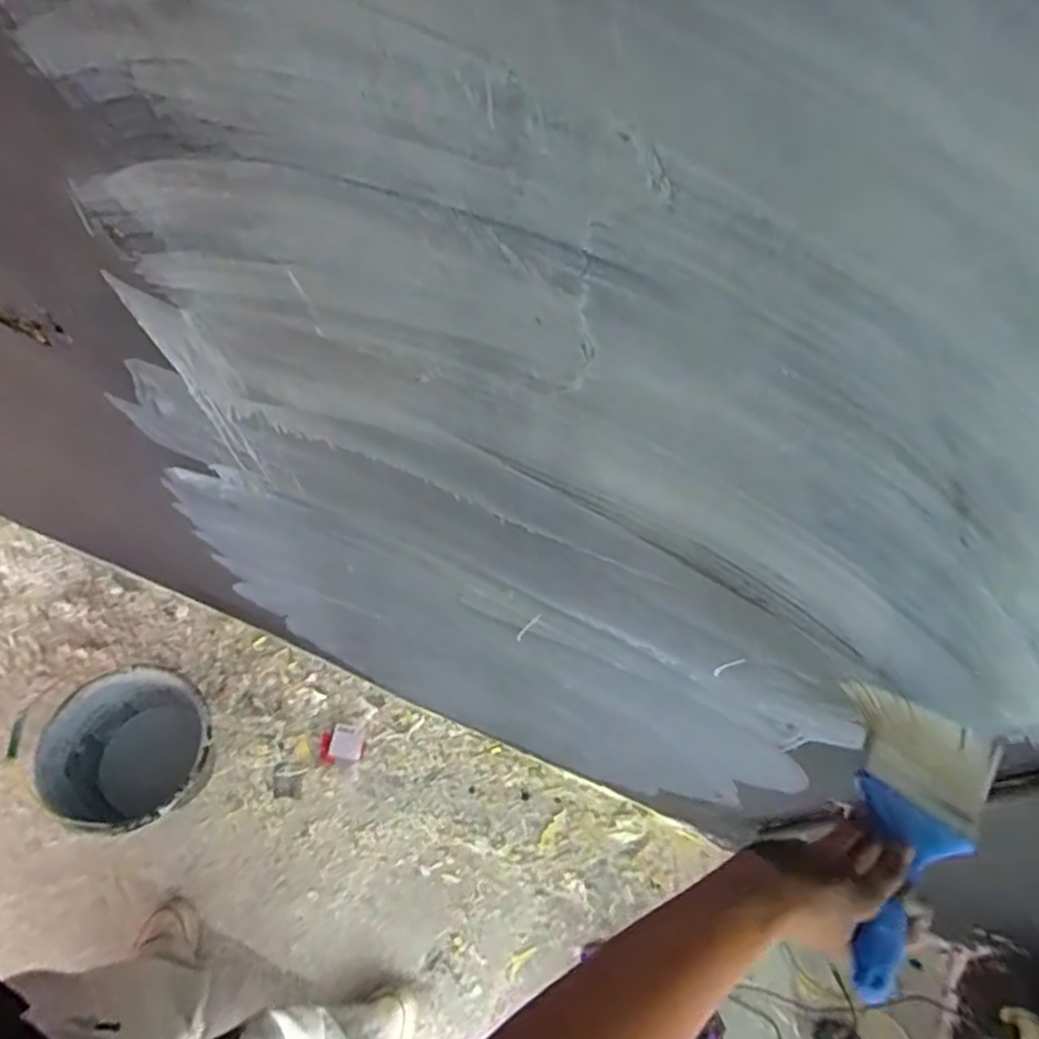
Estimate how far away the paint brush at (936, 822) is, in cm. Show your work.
Edge pixels: (871, 684), (881, 1004)
Real span across the line of sight: about 24.2 cm
Apparent span = sqrt((881 - 871)^2 + (1004 - 684)^2) = 320 px
Focal length: about 680 px
Distance from the camera = focal length * real span / apparent span = 680 * 24.2 / 320 = 51.4 cm
